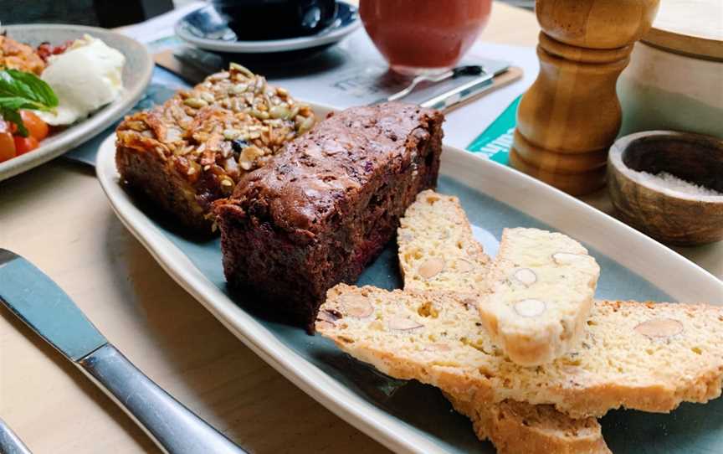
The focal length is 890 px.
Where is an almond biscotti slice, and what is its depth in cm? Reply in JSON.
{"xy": [537, 295], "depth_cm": 32.2}
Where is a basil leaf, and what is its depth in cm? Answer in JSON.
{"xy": [34, 87], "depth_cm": 49.3}
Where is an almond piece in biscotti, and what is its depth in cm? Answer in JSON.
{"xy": [659, 327], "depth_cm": 34.3}
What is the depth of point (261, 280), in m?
0.376
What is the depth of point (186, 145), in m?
0.434
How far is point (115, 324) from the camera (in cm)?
38.5
